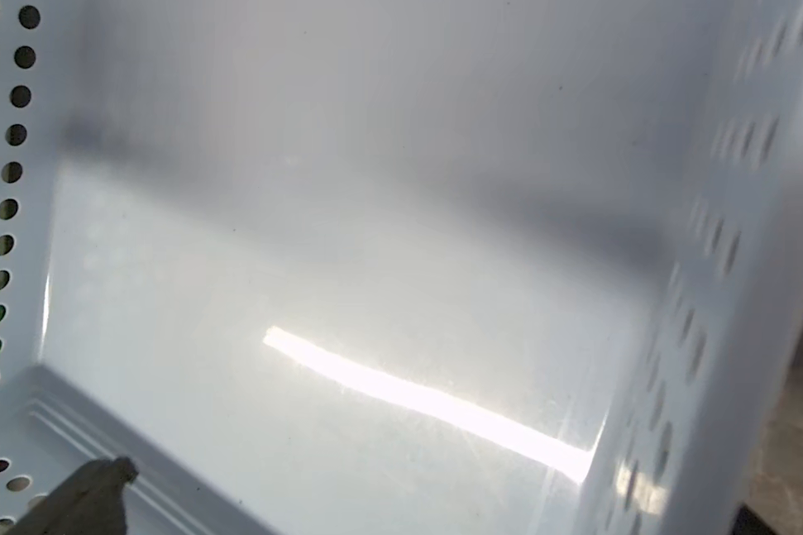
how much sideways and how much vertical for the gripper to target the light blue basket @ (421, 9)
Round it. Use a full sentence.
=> Aligning the claw with the light blue basket in the tool frame takes 1 centimetre to the right and 6 centimetres up.
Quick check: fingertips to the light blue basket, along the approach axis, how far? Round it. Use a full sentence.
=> To be level with the light blue basket, the gripper must still advance 11 centimetres.
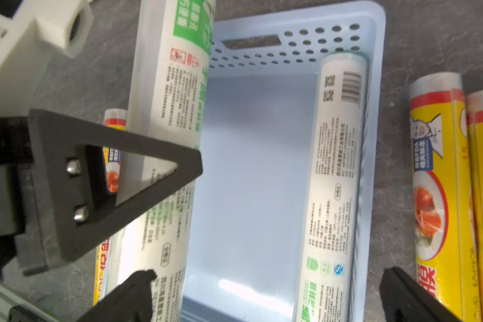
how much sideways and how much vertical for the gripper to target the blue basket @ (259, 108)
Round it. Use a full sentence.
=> Aligning the claw with the blue basket in the tool frame takes 1 centimetre to the left and 0 centimetres up.
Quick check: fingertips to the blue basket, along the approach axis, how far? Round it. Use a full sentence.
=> To be level with the blue basket, the gripper must still advance 24 centimetres.
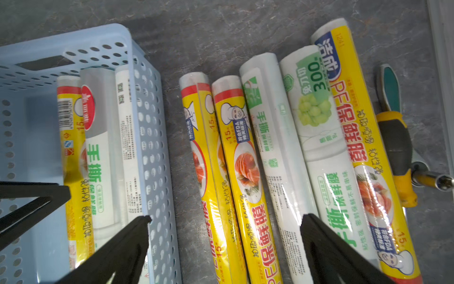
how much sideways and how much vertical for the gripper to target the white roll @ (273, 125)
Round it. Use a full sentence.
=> Aligning the claw with the white roll @ (273, 125) in the tool frame takes 6 centimetres to the right and 2 centimetres up.
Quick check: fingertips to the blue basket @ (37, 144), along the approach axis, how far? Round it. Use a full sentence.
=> To be level with the blue basket, the gripper must still advance 16 centimetres.
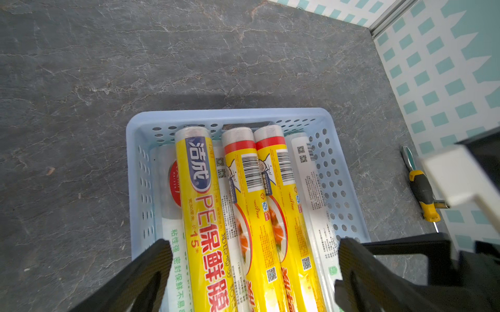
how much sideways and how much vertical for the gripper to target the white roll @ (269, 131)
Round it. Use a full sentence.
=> Aligning the claw with the white roll @ (269, 131) in the tool frame takes 2 centimetres to the right and 1 centimetre up.
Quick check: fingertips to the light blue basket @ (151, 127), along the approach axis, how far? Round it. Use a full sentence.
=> To be level with the light blue basket, the gripper must still advance 10 centimetres.
